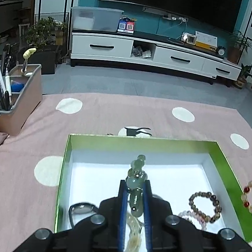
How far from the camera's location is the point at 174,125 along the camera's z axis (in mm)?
463

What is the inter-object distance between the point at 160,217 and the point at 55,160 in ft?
0.927

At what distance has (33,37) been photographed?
1.491 meters

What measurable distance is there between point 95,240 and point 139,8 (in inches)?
82.24

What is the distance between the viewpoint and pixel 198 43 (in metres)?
1.901

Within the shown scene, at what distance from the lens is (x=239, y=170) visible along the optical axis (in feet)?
1.201

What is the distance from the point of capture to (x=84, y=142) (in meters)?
0.285

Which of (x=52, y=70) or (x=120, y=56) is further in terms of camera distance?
(x=120, y=56)

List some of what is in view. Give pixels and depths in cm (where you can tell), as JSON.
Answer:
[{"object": "pale green jade bracelet", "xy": [136, 176]}, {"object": "black watch", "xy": [81, 208], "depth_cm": 22.9}, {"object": "brown bead bracelet", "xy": [205, 205]}, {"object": "open green box", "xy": [225, 176], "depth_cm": 27.7}]

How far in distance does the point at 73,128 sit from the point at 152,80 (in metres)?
1.479

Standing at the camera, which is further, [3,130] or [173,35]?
[173,35]

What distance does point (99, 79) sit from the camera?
5.176 feet

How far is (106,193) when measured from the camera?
28.1 cm

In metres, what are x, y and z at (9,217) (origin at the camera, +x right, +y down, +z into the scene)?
(-0.187, 0.138, 0.211)

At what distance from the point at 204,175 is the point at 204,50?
192.5 centimetres

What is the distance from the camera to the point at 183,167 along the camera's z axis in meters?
0.348

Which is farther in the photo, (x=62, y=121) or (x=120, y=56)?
(x=120, y=56)

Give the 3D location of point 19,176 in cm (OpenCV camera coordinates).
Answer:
(-19.3, 8.7, 27.3)
